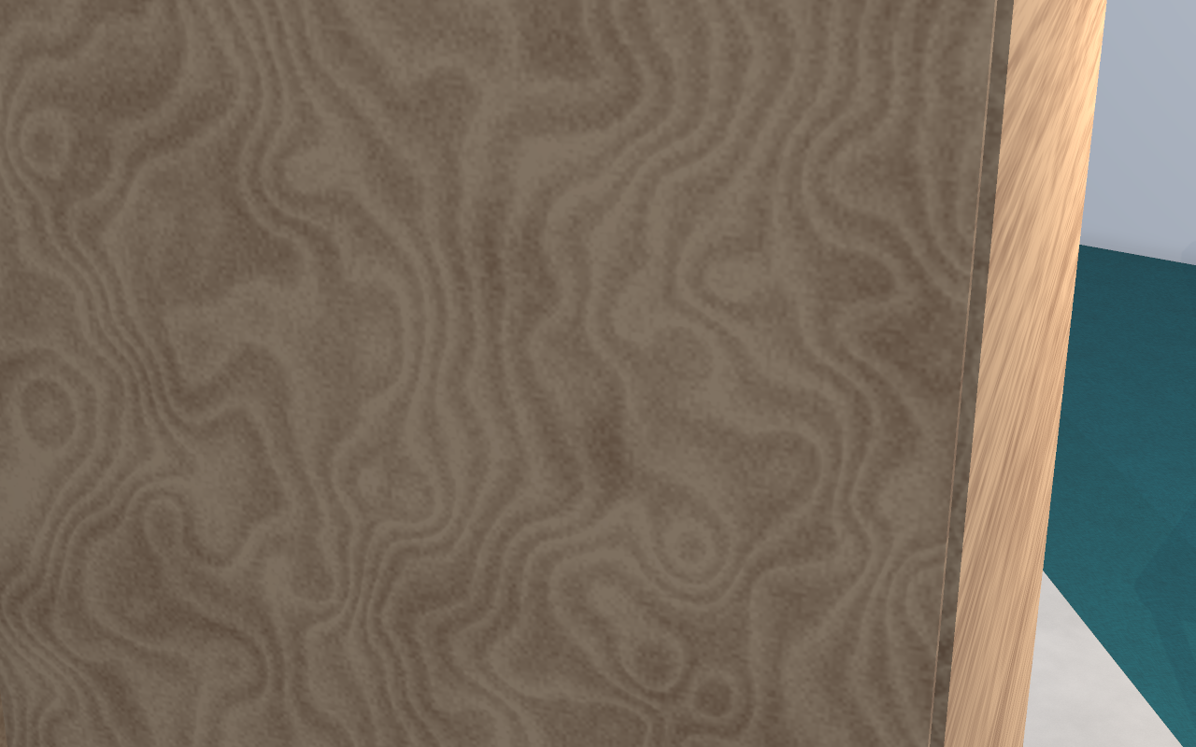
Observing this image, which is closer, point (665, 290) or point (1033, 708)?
point (665, 290)

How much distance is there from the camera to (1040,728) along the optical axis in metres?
1.098

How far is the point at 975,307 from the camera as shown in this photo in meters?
0.431

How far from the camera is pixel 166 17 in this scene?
46.2 cm

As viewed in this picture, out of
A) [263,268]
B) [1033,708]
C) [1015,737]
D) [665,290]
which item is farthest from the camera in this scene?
[1033,708]

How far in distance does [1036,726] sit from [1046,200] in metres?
0.581

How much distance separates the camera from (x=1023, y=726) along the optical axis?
36.57 inches

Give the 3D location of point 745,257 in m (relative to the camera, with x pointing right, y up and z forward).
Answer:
(0.034, 0.027, 0.439)

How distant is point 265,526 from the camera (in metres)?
0.509

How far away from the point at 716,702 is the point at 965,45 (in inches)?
7.11

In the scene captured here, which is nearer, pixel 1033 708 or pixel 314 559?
pixel 314 559

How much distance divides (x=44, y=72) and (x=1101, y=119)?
3.818 meters

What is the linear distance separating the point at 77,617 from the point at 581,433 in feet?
0.560

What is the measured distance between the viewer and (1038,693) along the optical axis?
1134 mm

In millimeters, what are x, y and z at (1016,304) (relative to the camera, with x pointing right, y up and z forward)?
(115, 19, 522)

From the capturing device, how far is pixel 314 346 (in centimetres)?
48.4

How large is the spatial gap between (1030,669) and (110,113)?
589 millimetres

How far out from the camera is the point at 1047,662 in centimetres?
116.7

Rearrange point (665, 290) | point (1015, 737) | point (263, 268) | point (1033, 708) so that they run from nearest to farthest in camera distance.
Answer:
1. point (665, 290)
2. point (263, 268)
3. point (1015, 737)
4. point (1033, 708)

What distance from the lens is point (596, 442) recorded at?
1.537ft

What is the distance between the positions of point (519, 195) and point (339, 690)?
0.514 ft

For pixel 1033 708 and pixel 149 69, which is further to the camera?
pixel 1033 708

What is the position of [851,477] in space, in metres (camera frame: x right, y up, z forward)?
(0.060, -0.025, 0.451)
